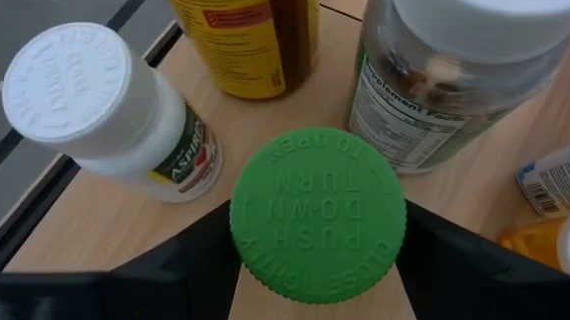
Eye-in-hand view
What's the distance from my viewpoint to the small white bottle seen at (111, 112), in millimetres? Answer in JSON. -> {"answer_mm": 97}
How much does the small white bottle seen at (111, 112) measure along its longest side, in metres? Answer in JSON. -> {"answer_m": 0.099}
